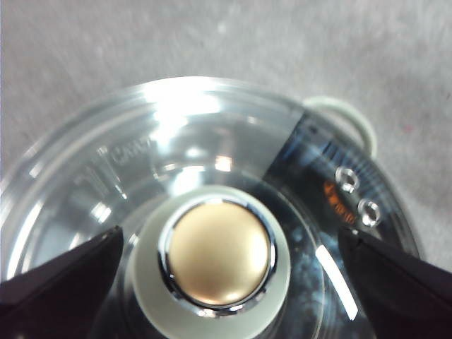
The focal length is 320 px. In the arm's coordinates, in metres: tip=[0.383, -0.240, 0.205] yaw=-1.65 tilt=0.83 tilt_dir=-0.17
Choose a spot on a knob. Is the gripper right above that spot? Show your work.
Knob: at (220, 251)
Spot straight below the gripper: (231, 234)
Error right in the picture ≈ -0.004 m
Error up in the picture ≈ -0.007 m
Picture right, in the arm's axes = (cos(yaw), sin(yaw)) = (cos(-1.65), sin(-1.65)) = (-0.079, -0.997)
Picture up, in the arm's axes = (-sin(yaw), cos(yaw)) = (0.997, -0.079)
Move = error right × picture right + error up × picture up = -0.004 × (-0.079, -0.997) + (-0.007) × (0.997, -0.079) = (-0.007, 0.005) m
Goal = tip + move = (0.383, -0.240) + (-0.007, 0.005) = (0.376, -0.235) m
Distance to move = √((-0.007)² + 0.005²) = 0.009 m
Lined up (within 0.02 m)? 0.009 < 0.02, so yes
